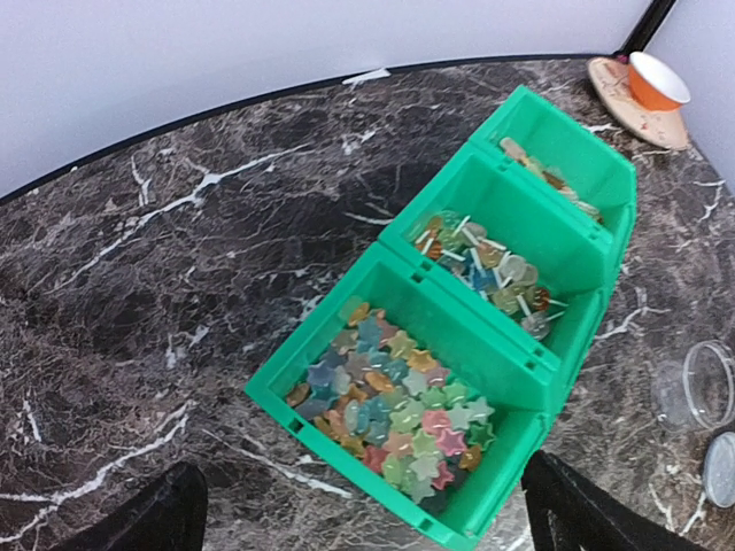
* **the candies at pixel (396,397) depth (from camera):** 271 millimeters
* **the surface at (211,15) depth (from camera):** 304 millimeters
* **the surface at (306,60) depth (from camera):** 405 millimeters
* **the surface at (494,21) depth (from camera):** 440 millimeters
* **the surface at (125,210) depth (from camera):** 325 millimeters
* **the surface at (271,261) depth (from camera):** 318 millimeters
* **the surface at (357,280) depth:** 233 millimeters
* **camera range to the surface at (264,33):** 349 millimeters
